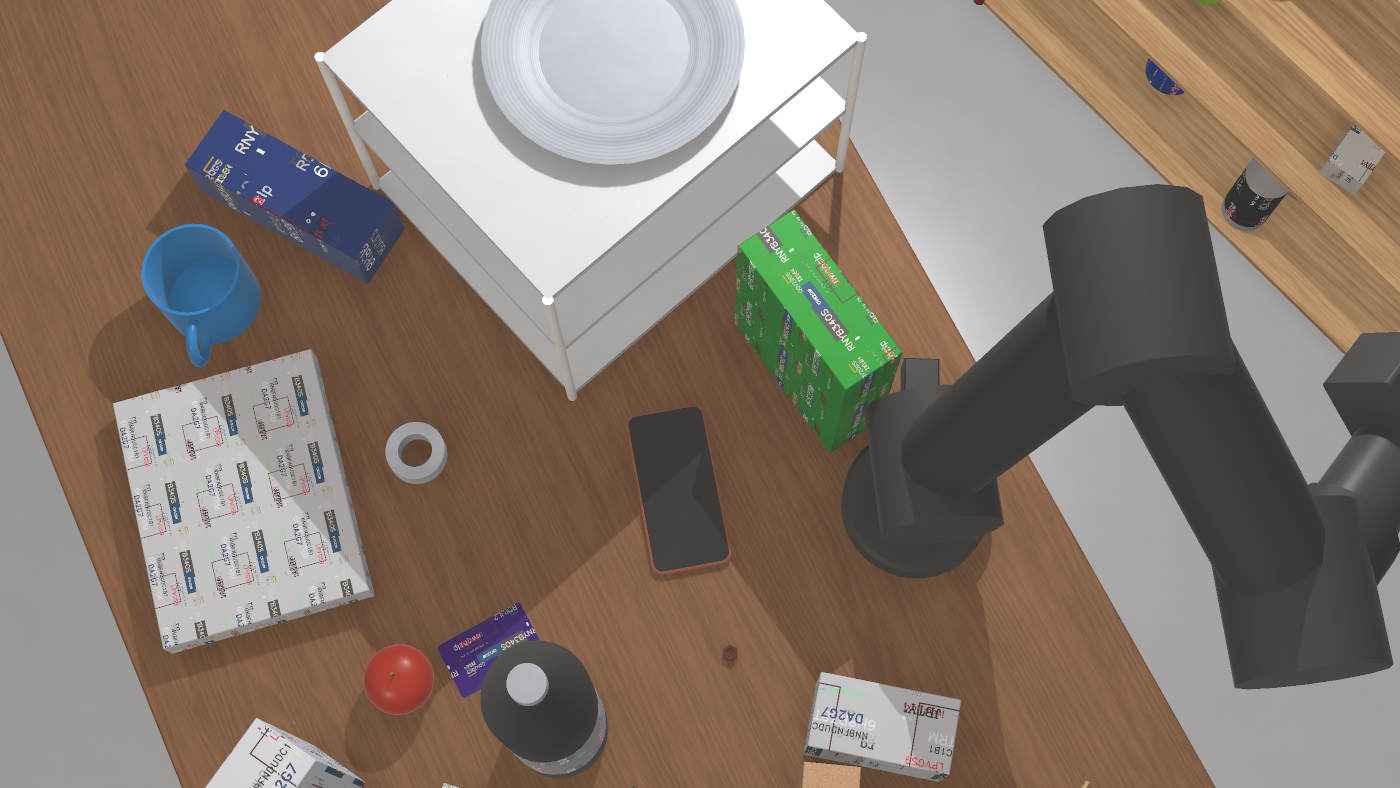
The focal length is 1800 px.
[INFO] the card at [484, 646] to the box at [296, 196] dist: 0.5 metres
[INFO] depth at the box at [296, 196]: 1.7 metres
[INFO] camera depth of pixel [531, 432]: 1.7 metres
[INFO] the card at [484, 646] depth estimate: 1.7 metres
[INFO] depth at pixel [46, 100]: 1.8 metres
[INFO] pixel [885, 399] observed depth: 1.5 metres
